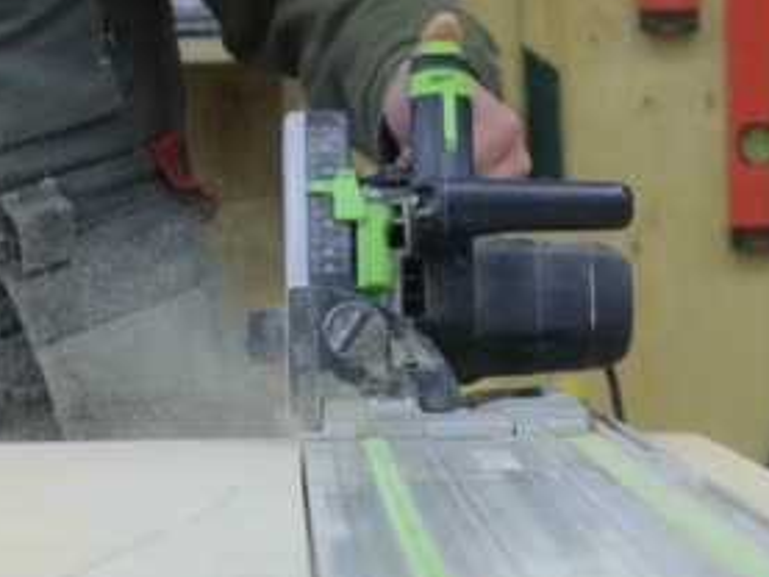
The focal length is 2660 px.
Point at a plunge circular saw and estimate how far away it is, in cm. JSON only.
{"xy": [437, 262], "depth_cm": 174.2}
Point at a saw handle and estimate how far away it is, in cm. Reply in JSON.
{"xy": [514, 209], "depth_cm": 171.3}
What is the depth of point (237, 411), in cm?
206.1
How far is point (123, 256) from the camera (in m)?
2.003
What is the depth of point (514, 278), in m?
1.783
